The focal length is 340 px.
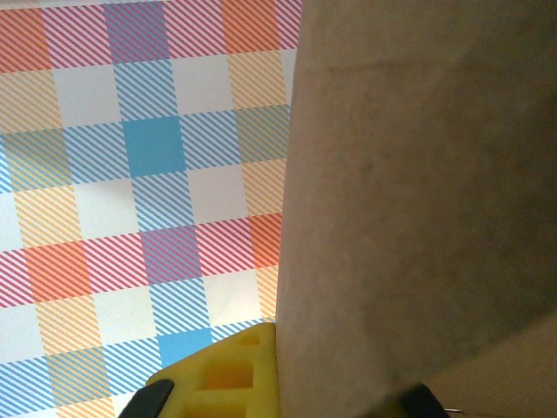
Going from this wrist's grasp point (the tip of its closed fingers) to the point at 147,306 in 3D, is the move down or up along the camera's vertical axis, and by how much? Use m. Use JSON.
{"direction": "down", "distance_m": 0.120}

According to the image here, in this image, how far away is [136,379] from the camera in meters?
0.558

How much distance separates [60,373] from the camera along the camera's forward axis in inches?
21.31

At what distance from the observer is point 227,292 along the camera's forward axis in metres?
0.568

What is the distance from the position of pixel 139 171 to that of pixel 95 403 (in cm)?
38.7

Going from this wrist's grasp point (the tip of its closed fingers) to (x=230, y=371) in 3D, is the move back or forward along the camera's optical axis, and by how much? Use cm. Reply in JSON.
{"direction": "back", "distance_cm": 2.1}

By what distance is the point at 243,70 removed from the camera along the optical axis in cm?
54.6

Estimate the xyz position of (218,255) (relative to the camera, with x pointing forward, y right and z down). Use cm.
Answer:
(56.2, -9.3, 7.4)

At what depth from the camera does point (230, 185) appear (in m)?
0.556

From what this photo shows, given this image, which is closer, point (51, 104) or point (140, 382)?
point (51, 104)

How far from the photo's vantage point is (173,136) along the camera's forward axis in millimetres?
539

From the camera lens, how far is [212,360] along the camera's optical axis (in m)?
0.071

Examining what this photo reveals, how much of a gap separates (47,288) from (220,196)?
0.306 m

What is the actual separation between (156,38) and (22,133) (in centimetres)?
24.8

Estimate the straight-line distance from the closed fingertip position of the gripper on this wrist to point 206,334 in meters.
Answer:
0.518

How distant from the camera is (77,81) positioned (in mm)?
515

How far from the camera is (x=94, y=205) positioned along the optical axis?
20.91 inches

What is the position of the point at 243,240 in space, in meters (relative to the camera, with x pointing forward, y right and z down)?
(0.565, -0.051, 0.050)

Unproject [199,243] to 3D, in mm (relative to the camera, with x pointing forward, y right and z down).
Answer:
(556, -121, 54)

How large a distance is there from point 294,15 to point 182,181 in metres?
0.325

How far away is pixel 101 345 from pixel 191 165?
1.065 feet

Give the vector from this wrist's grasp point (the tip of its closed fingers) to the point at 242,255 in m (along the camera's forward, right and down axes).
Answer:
(0.474, -0.055, 0.040)

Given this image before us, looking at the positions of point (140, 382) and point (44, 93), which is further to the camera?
point (140, 382)

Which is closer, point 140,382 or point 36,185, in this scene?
point 36,185

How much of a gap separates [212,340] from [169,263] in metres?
0.148
